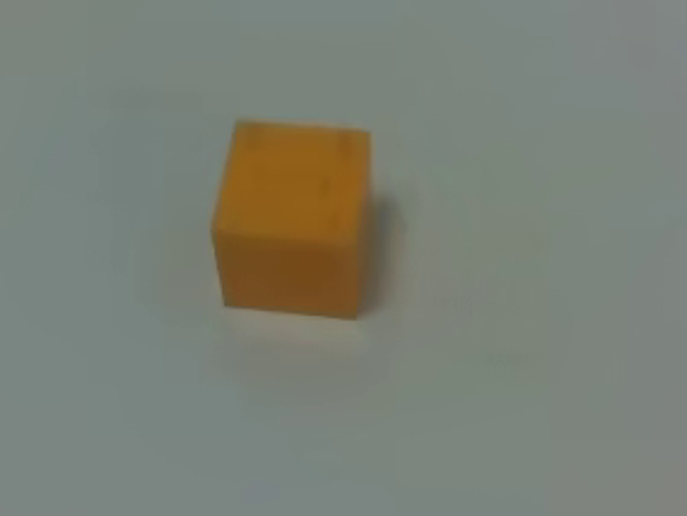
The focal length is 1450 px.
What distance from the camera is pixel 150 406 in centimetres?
39.9

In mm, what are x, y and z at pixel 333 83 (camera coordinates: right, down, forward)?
(-3, -57, 471)

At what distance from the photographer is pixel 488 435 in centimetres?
39.2

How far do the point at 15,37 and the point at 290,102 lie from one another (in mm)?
101

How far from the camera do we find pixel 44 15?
0.495m

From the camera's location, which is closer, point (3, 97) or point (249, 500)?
point (249, 500)

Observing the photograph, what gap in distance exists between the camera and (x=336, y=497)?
381 millimetres

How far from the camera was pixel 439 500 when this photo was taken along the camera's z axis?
380mm

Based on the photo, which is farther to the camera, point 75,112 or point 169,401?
point 75,112

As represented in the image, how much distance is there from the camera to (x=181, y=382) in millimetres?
403

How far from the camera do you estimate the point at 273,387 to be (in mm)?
402

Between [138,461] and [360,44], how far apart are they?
0.167m

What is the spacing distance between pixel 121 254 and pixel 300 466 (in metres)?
0.090

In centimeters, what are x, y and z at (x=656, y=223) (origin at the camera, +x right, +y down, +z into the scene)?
(9.1, -1.0, 43.3)

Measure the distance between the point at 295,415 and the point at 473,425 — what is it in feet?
0.157

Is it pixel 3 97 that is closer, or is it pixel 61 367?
pixel 61 367

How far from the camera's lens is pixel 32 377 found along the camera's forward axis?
15.95 inches

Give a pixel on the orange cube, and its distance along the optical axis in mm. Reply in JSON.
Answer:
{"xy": [295, 218], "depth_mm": 389}
